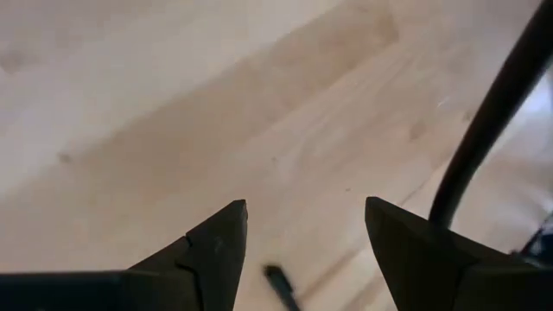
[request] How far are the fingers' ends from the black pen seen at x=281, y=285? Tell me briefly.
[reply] Around 13.9 cm to the black pen seen at x=281, y=285.
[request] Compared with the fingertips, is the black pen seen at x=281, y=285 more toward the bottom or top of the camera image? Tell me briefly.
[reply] The black pen seen at x=281, y=285 is nearer the bottom of the camera image than the fingertips.
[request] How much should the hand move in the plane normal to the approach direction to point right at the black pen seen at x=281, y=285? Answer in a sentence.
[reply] Aligning the claw with the black pen seen at x=281, y=285 in the end effector's frame takes 0.8 cm to the left and 11.6 cm down.
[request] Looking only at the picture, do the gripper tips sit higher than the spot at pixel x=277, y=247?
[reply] Yes.
